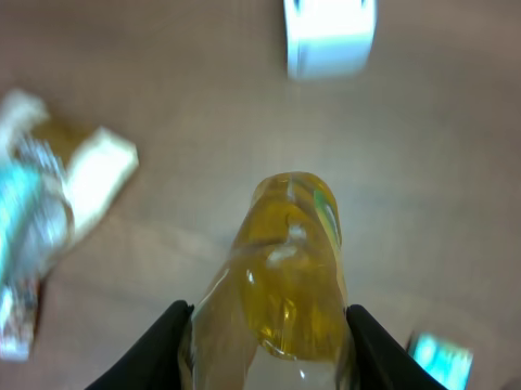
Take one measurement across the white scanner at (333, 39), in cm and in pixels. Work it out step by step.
Real span ~ 8.8 cm
Edges: (287, 39), (372, 39)
Span in the image = 372 - 287 = 85 px
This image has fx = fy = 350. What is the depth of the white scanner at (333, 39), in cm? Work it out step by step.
Depth = focal length * real span / span in the image = 350 * 8.8 / 85 = 36.2 cm
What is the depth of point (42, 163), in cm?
32.9
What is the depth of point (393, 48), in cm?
40.5
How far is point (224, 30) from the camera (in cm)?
40.3
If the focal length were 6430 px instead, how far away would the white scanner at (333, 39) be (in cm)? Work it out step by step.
Depth = focal length * real span / span in the image = 6430 * 8.8 / 85 = 665.7 cm
